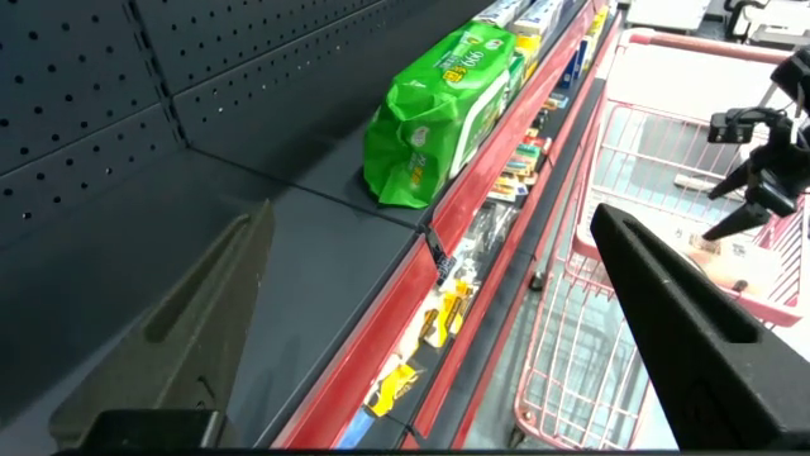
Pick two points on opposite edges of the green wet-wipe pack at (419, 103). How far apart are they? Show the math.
Physical size ~ 6.5 cm
Edges: (390, 87), (462, 127)
Size in pixels = sqrt((462 - 390)**2 + (127 - 87)**2) = 82 px
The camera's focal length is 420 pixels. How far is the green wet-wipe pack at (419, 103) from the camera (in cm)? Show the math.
Distance from the camera = focal length * physical size / size in pixels = 420 * 6.5 / 82 = 33.3 cm
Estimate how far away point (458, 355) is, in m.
0.771
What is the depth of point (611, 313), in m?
1.376
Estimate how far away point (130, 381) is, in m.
0.072
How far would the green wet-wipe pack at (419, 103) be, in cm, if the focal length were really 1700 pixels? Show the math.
Distance from the camera = focal length * physical size / size in pixels = 1700 * 6.5 / 82 = 134.8 cm
